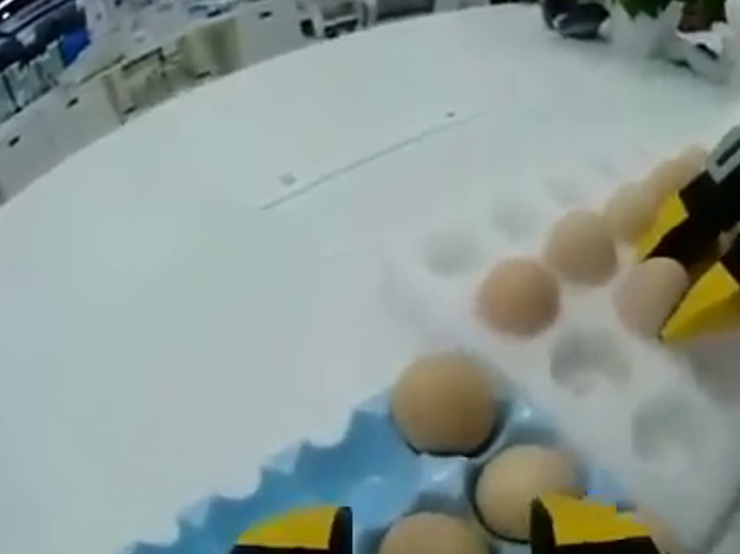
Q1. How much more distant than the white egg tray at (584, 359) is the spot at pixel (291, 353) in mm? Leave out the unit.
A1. 78

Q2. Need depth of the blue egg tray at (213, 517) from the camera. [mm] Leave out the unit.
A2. 158

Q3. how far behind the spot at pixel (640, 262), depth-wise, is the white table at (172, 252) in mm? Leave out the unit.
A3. 169

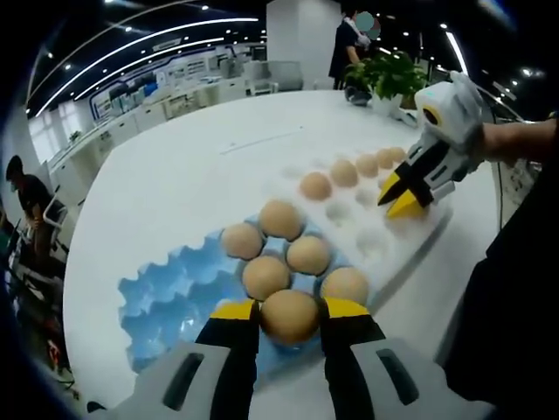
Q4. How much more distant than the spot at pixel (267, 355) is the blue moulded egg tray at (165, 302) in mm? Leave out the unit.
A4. 20

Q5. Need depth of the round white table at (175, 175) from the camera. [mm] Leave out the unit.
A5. 338

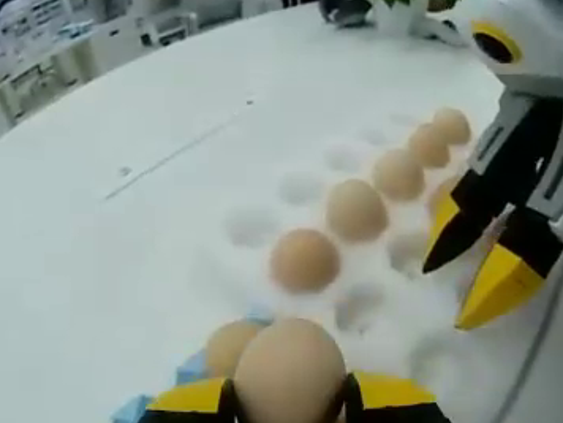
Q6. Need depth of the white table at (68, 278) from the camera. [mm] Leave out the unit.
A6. 263

